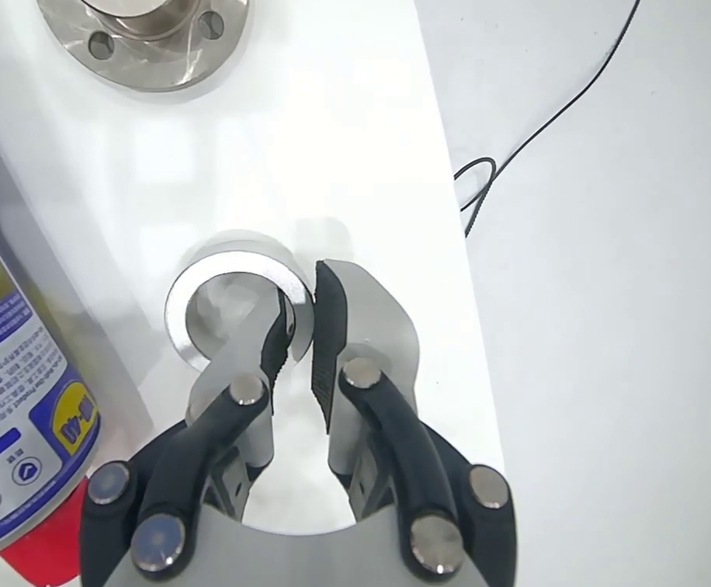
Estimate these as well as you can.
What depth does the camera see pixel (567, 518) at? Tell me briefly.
The distance between the lens and pixel (567, 518) is 1169 mm.
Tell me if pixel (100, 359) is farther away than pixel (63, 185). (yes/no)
yes
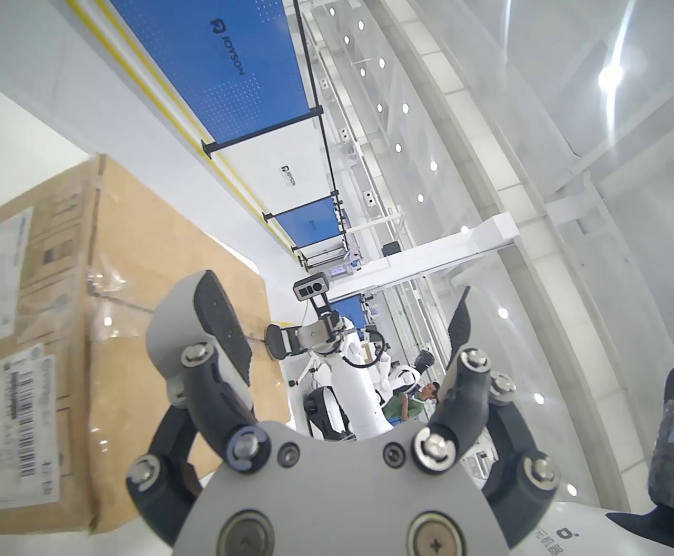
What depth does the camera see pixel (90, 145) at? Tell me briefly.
The distance between the lens and pixel (90, 145) is 1038 mm.
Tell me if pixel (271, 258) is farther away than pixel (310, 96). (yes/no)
yes
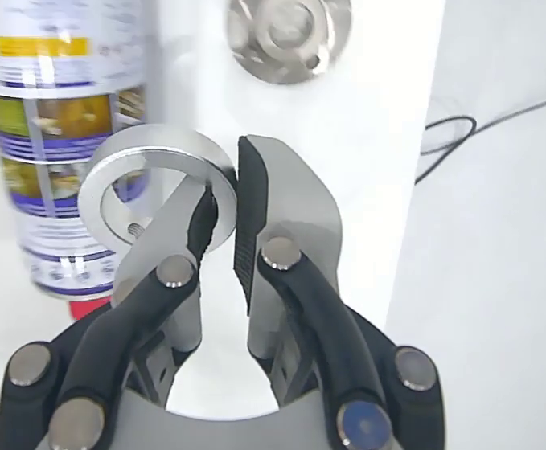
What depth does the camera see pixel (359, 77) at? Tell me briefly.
The distance between the lens and pixel (359, 77) is 185 mm.
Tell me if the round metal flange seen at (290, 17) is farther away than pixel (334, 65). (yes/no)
no
